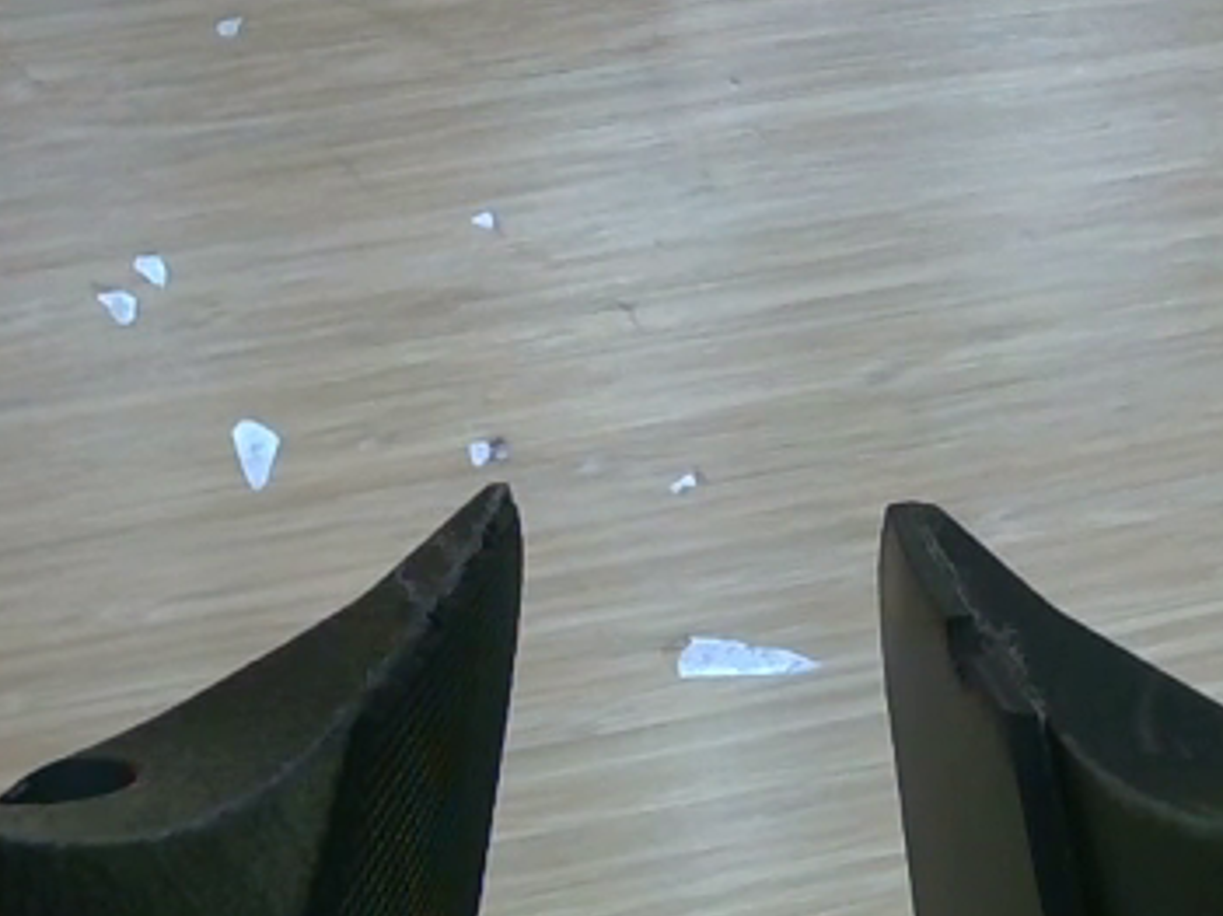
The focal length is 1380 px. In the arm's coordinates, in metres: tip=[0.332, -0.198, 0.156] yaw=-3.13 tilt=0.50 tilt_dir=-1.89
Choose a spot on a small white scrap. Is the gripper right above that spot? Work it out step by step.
Small white scrap: at (253, 442)
Spot straight below the gripper: (593, 163)
Error right in the picture ≈ -0.075 m
Error up in the picture ≈ -0.058 m
Picture right, in the arm's axes = (cos(yaw), sin(yaw)) = (cos(-3.13), sin(-3.13)) = (-1.000, -0.012)
Picture up, in the arm's axes = (-sin(yaw), cos(yaw)) = (0.012, -1.000)
Move = error right × picture right + error up × picture up = -0.075 × (-1.000, -0.012) + (-0.058) × (0.012, -1.000) = (0.074, 0.059) m
New position = tip + move = (0.332, -0.198) + (0.074, 0.059) = (0.406, -0.139) m
Length of the move = √(0.074² + 0.059²) = 0.095 m
Lined up (within 0.02 m)? 0.095 ≥ 0.02, so no
